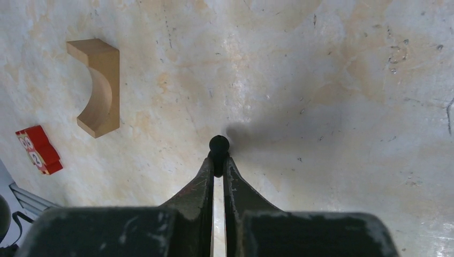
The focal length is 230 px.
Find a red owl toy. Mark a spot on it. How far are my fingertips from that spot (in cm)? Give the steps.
Where the fingertips would meet: pixel (220, 162), depth ~ 14.9 cm
Red owl toy: pixel (32, 136), depth ~ 31.0 cm
Ahead = object depth - fingertip depth = 31.0 - 14.9 = 16.1 cm
Right of the fingertips ~ -26.0 cm
Down from the fingertips ~ -1.1 cm
Total distance = sqrt(ahead**2 + right**2 + down**2) = sqrt(16.1**2 + (-26.0)**2 + (-1.1)**2) = 30.6 cm
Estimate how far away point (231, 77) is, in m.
0.134
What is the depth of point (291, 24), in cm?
10.7
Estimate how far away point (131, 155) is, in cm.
22.6
